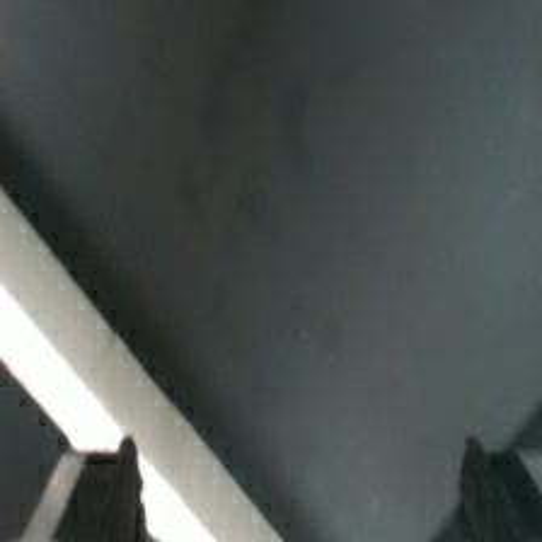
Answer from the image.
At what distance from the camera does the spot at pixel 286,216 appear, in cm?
18.2 cm.

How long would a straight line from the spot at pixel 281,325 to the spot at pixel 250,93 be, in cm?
6.7 cm.

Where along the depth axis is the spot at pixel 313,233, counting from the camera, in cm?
18.3 cm.

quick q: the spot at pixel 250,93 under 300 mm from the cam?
Yep.

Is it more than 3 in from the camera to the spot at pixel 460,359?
Yep.

